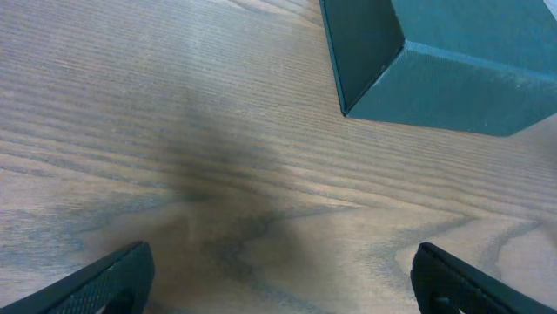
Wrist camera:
Compute the x-y correction (tool frame, no approach) needed to point the gripper at the dark teal matte cardboard box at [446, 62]. -> Right by 11.4 centimeters, up by 4.6 centimeters.
